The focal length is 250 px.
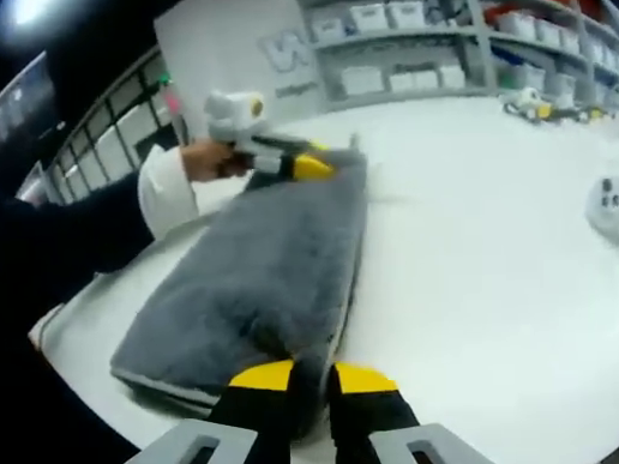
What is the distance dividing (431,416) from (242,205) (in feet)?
0.93

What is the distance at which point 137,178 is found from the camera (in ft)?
0.97

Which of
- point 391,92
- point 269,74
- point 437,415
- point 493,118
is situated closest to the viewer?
point 437,415

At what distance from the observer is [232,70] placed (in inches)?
92.15

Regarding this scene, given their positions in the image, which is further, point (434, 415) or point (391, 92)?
point (391, 92)

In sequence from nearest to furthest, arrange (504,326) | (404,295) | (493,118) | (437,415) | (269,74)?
(437,415)
(504,326)
(404,295)
(493,118)
(269,74)

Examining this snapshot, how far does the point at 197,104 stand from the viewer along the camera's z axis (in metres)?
2.49

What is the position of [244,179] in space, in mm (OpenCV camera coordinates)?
(-136, -112, 515)

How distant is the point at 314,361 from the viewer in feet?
0.35

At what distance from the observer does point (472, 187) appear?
0.831ft

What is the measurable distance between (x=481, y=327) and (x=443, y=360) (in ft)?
0.11

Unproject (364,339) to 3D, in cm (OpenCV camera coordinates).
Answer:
(3.4, 6.6, 14.4)

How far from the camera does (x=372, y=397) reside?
7.3cm

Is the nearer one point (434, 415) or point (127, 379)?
point (434, 415)

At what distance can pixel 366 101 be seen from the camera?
2.06 m

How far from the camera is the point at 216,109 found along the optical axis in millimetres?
285

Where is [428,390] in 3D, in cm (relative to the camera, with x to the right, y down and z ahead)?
(6.3, 8.2, 10.4)

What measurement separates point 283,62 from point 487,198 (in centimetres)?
280.4

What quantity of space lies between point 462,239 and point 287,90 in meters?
2.82

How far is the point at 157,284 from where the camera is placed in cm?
26.7

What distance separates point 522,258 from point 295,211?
0.21 meters

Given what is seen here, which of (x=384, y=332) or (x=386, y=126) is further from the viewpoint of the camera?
(x=386, y=126)

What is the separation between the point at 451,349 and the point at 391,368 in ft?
0.12
